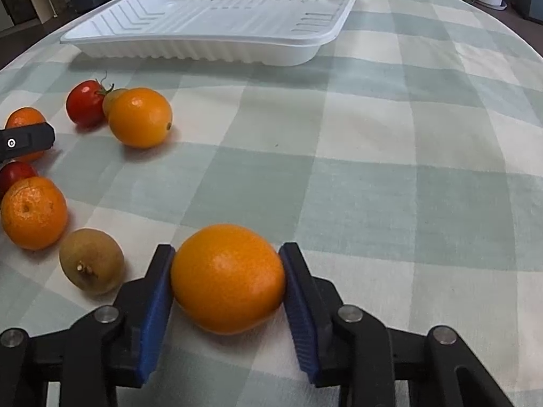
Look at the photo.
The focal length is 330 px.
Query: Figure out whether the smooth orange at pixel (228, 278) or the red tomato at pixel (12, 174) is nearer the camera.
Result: the smooth orange
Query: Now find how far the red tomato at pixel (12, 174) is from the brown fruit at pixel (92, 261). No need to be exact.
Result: 4 inches
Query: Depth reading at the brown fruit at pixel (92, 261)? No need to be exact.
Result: 5 inches
